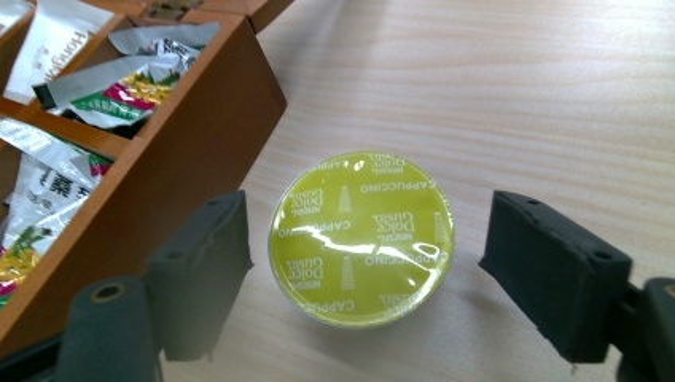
Of pixel (120, 226) and pixel (362, 107), the camera is farther from pixel (362, 107).
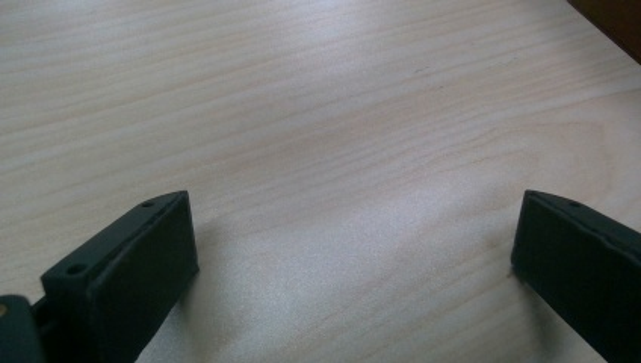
Of pixel (421, 176) and pixel (262, 309), the camera is farther from pixel (421, 176).
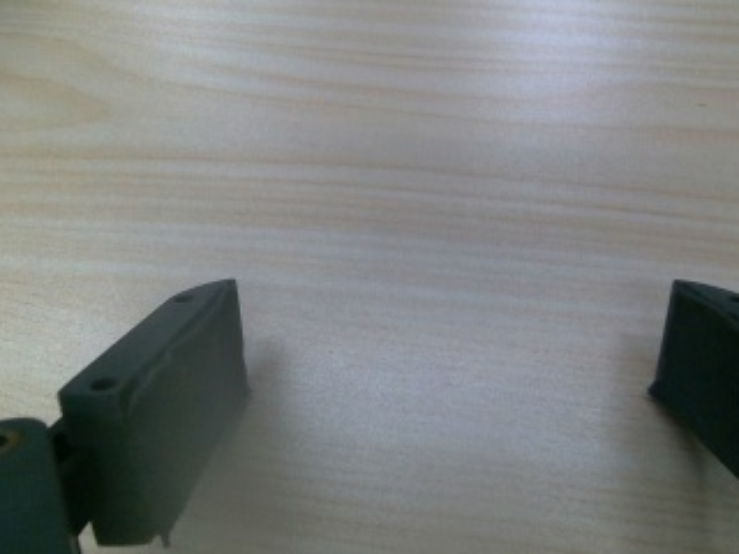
Of pixel (151, 38) and pixel (557, 435), the camera is farther from pixel (151, 38).
